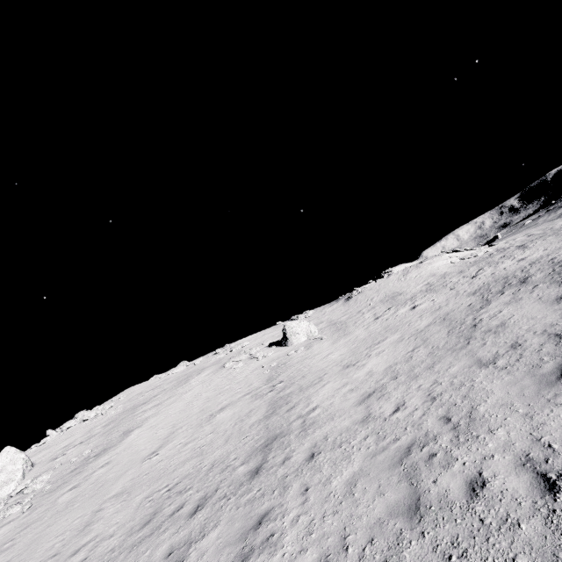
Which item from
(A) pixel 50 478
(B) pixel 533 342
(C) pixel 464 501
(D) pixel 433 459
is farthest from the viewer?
(A) pixel 50 478

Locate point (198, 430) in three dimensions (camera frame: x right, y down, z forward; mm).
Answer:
(-4602, 8392, 15750)

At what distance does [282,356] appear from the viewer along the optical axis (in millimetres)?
23547

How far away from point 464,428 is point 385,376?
543 centimetres

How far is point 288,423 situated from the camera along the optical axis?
39.4 feet

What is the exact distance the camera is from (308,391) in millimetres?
14570

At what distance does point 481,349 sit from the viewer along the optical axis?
1002cm

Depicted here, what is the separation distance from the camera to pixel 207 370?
2898cm

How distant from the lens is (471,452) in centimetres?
583

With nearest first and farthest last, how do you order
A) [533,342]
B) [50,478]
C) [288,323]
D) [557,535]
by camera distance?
[557,535] < [533,342] < [50,478] < [288,323]

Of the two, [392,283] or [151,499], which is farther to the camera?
[392,283]

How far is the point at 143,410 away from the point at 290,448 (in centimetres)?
1899

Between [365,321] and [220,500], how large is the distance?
17893 mm

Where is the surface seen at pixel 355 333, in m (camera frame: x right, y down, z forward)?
(5.74, 4.04, 21.72)

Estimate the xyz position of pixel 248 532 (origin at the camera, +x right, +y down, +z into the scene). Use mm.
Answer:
(-788, 6187, 6910)

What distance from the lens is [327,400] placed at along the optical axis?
12.4m

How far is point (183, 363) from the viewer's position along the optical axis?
34.2m

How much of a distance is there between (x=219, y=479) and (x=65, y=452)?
19.4 meters

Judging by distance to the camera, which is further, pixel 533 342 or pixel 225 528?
pixel 533 342

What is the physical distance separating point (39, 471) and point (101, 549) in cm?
1644

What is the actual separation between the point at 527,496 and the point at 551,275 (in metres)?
13.6

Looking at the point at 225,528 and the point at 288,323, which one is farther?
the point at 288,323

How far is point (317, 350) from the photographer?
2138 cm
